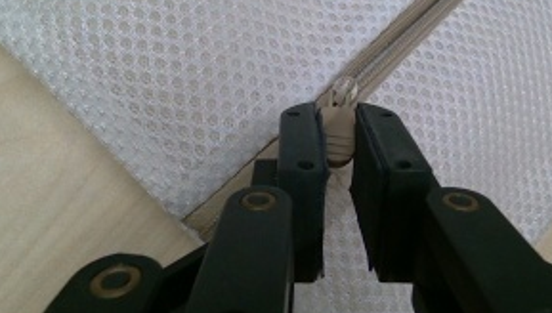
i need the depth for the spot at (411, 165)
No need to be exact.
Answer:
It's about 8 cm away.
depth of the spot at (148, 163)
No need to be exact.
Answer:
12 cm, roughly.
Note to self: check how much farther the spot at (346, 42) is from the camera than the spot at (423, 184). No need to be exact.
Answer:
Looks like 6 cm.
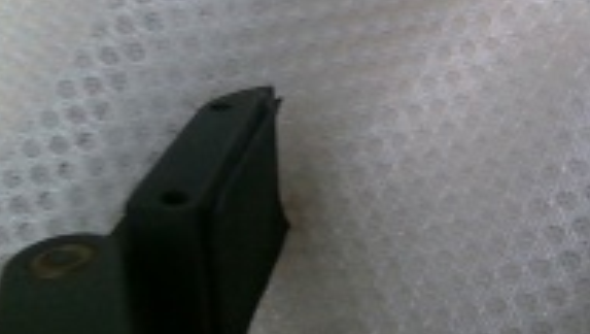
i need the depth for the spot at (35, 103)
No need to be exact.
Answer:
It's about 12 cm away.
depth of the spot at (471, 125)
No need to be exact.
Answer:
10 cm, roughly.
